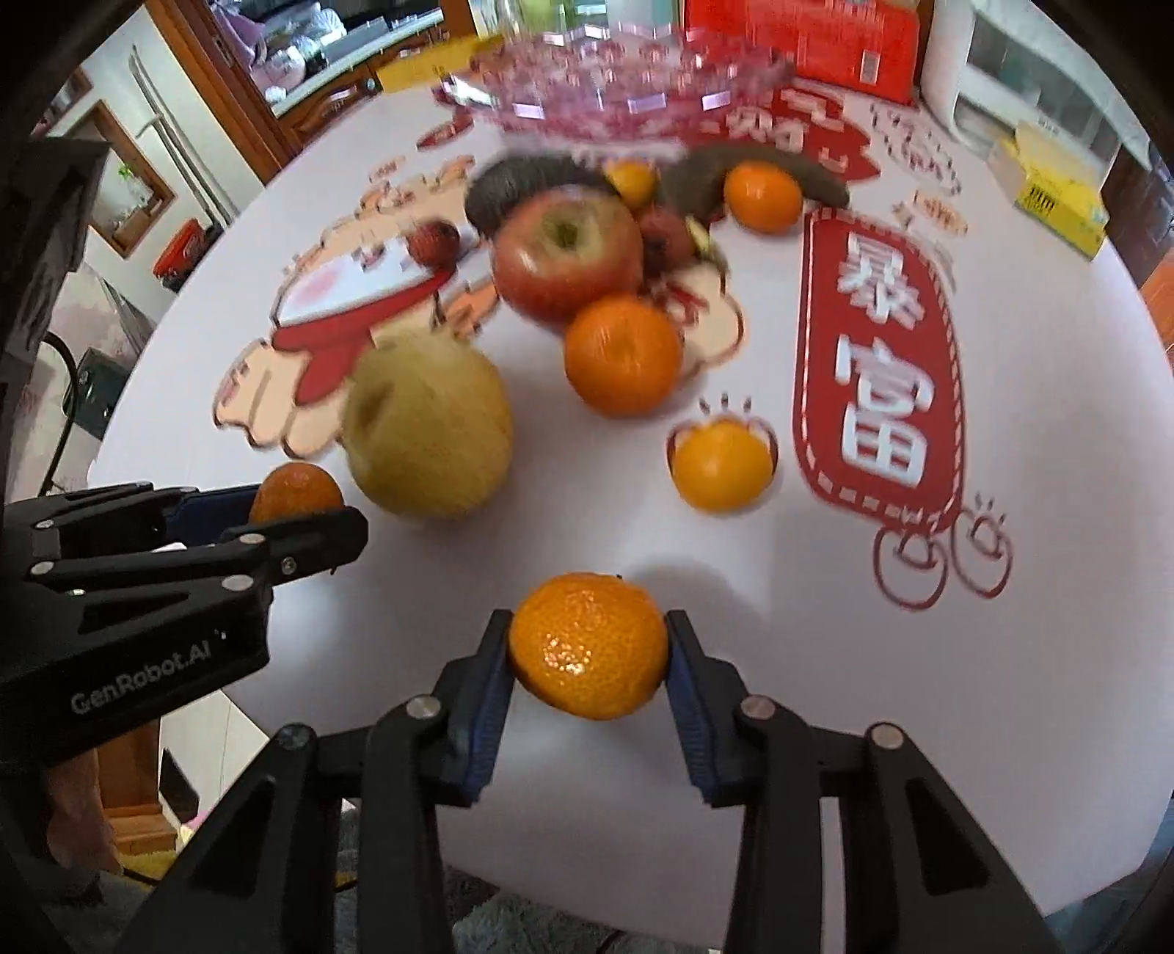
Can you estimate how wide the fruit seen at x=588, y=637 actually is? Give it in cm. I'd put it at 3.8 centimeters.
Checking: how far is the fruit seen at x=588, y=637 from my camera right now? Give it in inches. Roughly 3.8 inches from the viewpoint.
